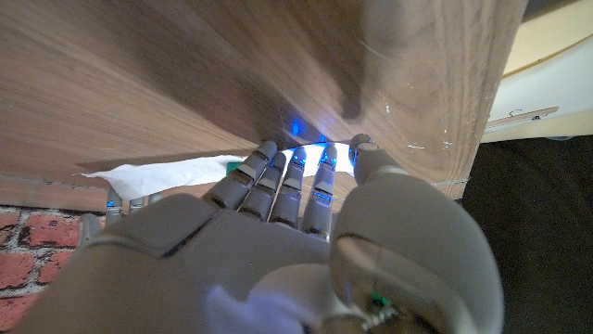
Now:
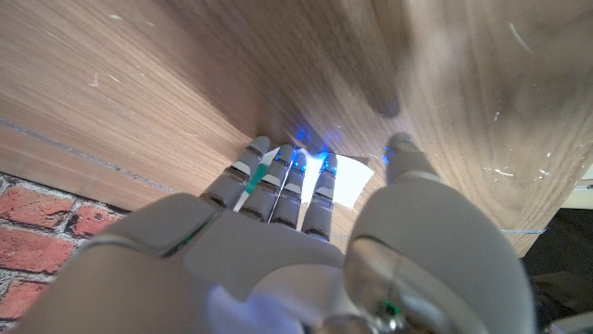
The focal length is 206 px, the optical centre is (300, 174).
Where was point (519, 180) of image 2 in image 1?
[431, 150]
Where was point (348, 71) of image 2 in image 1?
[233, 89]
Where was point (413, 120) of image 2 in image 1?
[316, 119]
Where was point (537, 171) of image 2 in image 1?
[442, 143]
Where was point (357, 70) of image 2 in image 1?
[240, 88]
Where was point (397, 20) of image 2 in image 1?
[254, 46]
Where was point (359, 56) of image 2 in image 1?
[235, 76]
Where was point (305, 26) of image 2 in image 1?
[165, 57]
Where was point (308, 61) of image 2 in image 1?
[187, 85]
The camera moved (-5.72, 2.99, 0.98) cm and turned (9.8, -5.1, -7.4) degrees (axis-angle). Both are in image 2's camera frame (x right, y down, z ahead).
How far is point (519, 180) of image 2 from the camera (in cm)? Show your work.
In image 1: (431, 150)
Lens distortion: small
With the camera's turn undone = (431, 150) rotated by (-9.8, 5.1, 7.4) degrees = (458, 204)
Parallax in x = 458 - 519 = -61 px
Pixels from centre = 458 - 300 = 158 px
Depth = (focal length · move right - pixels from centre · move ahead) / parallax = (206 · (-5.72) - 158 · 0.98) / (-61) = (-1178.32 - 154.84) / (-61) = -1333.16 / (-61) = 21.9 cm
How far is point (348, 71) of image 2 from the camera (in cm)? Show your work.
In image 1: (233, 89)
Lens distortion: small, but non-square pixels can throw off triangulation
Estimated depth ≈ 13.4 cm
